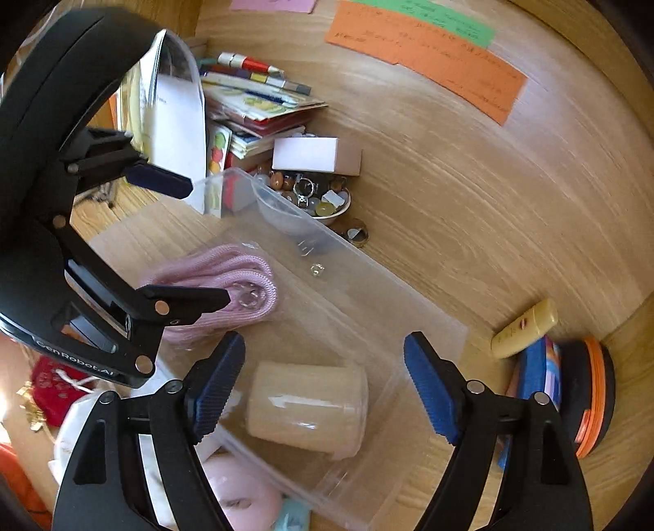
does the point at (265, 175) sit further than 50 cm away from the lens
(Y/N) N
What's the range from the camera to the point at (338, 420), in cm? 12.3 cm
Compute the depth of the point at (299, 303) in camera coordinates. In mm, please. 240 mm
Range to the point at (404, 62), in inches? 7.0 in
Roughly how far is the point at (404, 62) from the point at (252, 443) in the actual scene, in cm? 36.3 cm
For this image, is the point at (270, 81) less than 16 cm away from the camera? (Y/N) N
